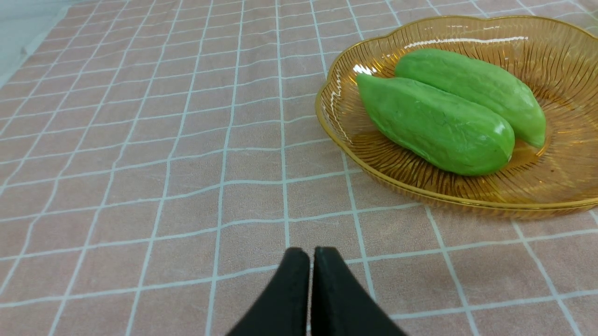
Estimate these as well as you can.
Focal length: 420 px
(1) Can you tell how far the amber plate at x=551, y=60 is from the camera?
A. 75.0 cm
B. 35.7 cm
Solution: B.
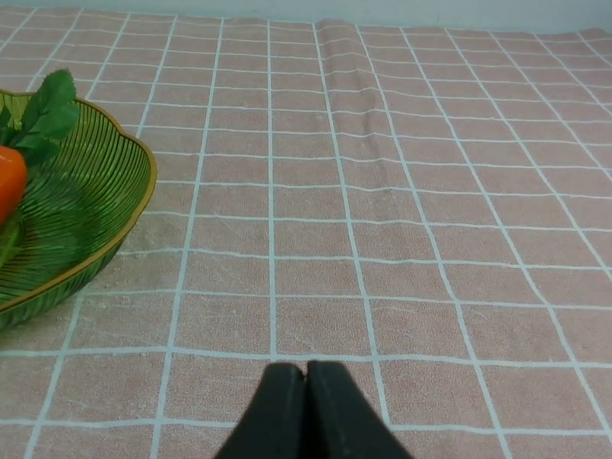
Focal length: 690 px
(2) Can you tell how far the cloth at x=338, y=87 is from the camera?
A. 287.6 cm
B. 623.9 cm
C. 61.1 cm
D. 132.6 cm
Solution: C.
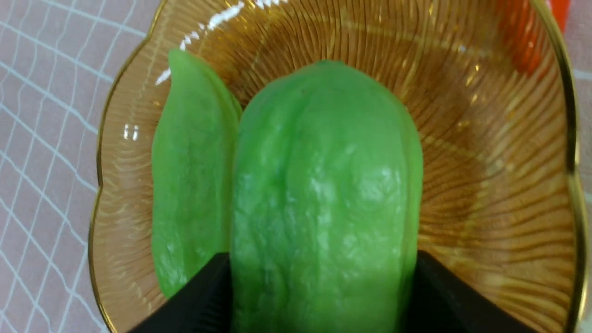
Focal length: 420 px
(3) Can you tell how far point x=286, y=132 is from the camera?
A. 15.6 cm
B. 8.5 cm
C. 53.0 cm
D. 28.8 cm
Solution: B.
